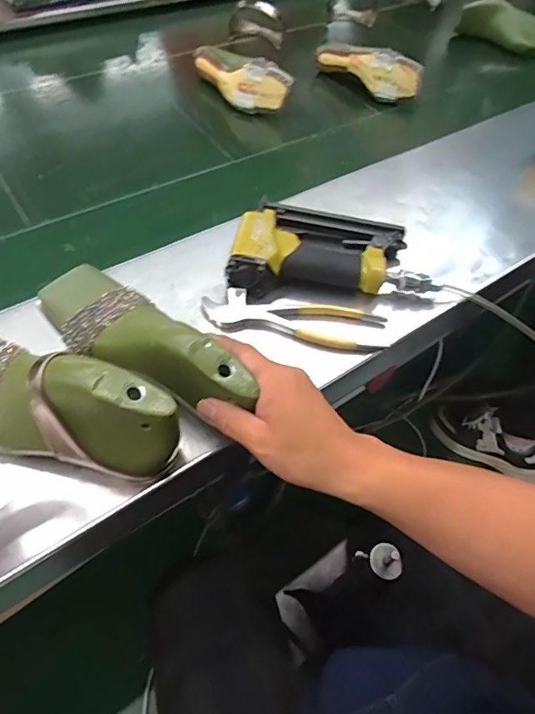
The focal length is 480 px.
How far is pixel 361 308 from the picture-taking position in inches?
21.17

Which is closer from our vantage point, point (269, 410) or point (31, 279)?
point (269, 410)

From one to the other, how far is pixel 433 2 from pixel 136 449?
4.599ft

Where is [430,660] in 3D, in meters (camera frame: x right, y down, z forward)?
(0.158, 0.293, 0.479)

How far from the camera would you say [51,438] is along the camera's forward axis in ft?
1.205

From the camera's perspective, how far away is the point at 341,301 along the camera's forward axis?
533 millimetres

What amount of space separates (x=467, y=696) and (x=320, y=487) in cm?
25.6

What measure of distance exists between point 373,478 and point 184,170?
21.82 inches

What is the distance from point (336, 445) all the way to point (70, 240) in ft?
1.440

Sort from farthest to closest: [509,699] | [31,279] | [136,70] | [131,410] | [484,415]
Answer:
[484,415] > [136,70] > [31,279] > [509,699] > [131,410]

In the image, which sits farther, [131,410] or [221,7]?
[221,7]

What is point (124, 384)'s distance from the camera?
0.351m

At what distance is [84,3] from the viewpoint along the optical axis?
0.945 meters

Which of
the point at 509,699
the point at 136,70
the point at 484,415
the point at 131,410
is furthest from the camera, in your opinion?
the point at 484,415

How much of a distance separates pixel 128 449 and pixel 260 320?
0.196 m

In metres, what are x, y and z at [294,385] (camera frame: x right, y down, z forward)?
(0.021, 0.021, 0.364)

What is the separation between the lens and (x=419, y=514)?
0.360m

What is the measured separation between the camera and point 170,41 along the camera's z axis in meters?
1.198

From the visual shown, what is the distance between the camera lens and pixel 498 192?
70.6cm

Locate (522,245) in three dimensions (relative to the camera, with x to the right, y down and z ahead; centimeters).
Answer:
(36.3, -15.9, 66.5)

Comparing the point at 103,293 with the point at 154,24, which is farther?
the point at 154,24

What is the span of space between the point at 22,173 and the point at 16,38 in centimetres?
56.6

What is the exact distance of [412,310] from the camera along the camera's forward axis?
1.805ft
